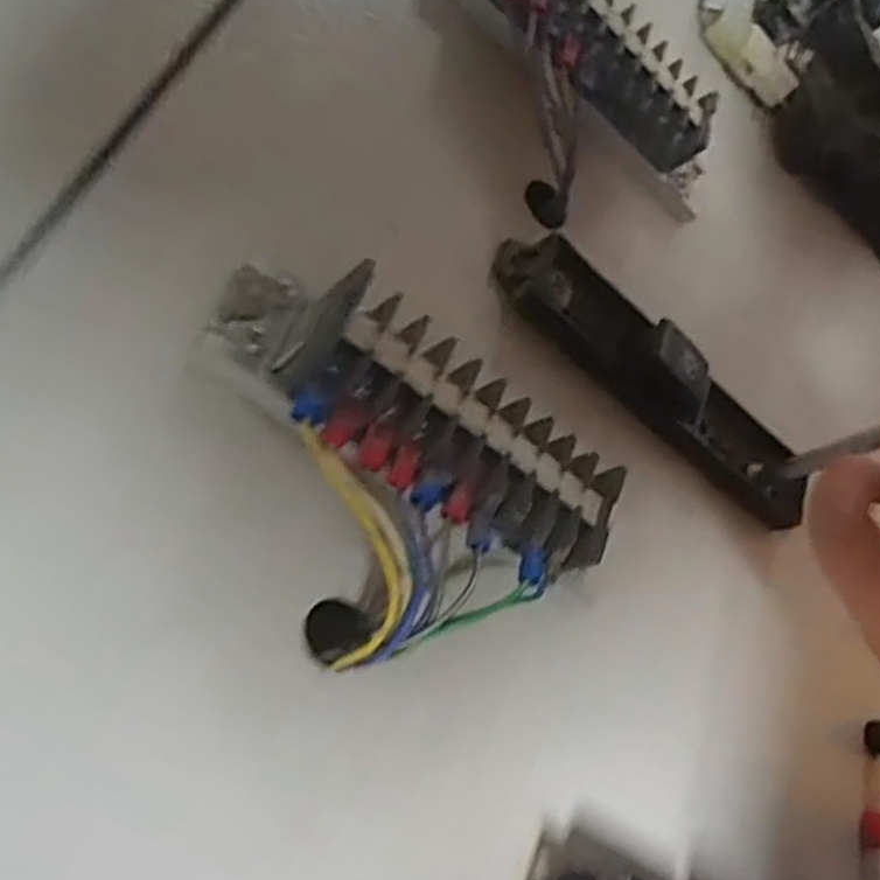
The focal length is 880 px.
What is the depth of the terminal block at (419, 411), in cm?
20.5
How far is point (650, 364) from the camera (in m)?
0.275
